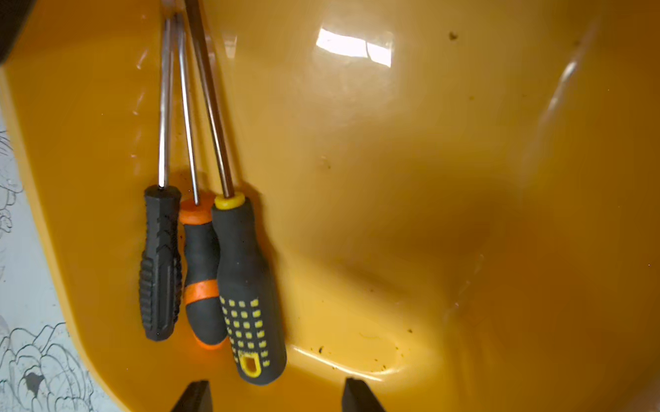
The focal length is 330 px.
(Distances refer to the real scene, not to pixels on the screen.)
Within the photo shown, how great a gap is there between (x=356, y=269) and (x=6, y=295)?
23.6cm

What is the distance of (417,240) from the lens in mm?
145

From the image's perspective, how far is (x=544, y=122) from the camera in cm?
11.8

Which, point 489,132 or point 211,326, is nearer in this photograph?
point 489,132

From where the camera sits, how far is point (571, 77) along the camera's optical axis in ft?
0.367

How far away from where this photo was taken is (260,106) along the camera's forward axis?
0.134m

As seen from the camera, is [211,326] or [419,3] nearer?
[419,3]

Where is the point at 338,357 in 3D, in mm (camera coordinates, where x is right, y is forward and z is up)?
(3, 175, -73)

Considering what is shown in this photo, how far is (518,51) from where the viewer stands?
4.51 inches

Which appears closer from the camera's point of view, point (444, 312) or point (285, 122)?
point (285, 122)

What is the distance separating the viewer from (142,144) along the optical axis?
0.126m

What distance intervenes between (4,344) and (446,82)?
0.987 feet

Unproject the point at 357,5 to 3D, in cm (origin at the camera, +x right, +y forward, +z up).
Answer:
(0.8, 11.5, 6.2)

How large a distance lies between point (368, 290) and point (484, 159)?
2.82 inches

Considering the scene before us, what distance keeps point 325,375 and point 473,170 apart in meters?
0.118

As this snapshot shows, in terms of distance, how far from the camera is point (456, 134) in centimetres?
12.5

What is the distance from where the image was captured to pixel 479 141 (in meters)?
0.125

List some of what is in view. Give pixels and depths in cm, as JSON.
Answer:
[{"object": "storage box", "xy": [374, 176], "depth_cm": 13.6}]
